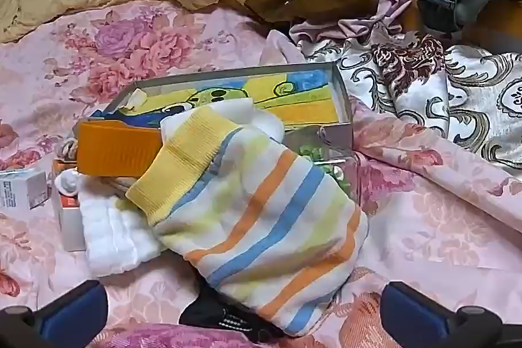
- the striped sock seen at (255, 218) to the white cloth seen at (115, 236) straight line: 4 inches.
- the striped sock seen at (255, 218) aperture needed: 4 inches.
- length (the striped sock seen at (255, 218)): 7 inches.
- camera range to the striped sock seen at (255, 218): 12 inches.
